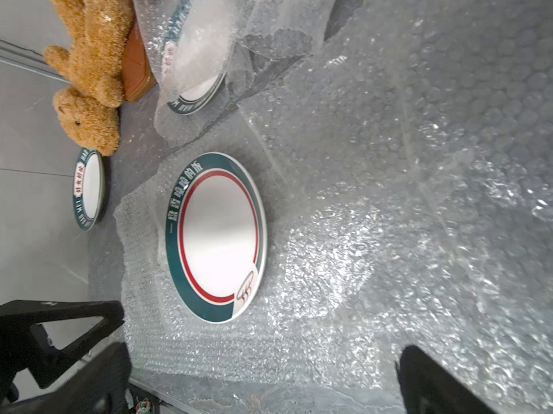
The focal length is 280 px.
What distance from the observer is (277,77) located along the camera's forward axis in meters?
0.317

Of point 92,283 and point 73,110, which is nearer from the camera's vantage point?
point 73,110

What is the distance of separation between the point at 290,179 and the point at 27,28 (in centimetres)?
79.9

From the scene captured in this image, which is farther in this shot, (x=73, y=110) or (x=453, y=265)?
(x=73, y=110)

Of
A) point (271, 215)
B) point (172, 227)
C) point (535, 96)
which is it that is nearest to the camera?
point (535, 96)

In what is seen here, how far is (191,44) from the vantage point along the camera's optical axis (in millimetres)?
372

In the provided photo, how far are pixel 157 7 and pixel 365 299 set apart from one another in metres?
0.485

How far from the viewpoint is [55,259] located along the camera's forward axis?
2.329ft

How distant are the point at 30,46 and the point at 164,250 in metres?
0.697

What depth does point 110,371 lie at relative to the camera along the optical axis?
83mm

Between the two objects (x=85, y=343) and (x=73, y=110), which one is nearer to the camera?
(x=85, y=343)

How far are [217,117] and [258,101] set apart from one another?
3.07 inches

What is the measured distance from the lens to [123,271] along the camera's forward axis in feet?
1.823

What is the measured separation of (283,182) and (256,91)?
0.117 m

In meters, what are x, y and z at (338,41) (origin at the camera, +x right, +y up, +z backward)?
(0.061, 0.153, -0.270)

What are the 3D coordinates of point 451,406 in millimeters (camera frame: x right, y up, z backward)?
(43, -46, -71)

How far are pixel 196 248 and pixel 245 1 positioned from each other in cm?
30.2

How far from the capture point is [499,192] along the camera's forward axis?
0.628ft

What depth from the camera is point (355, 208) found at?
25.4cm

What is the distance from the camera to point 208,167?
0.370 metres

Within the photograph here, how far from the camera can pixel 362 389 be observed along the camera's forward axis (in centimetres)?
24.8

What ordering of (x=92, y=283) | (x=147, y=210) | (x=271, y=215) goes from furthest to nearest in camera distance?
(x=92, y=283) > (x=147, y=210) > (x=271, y=215)

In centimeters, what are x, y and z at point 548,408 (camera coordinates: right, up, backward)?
(16.8, -11.6, -17.7)
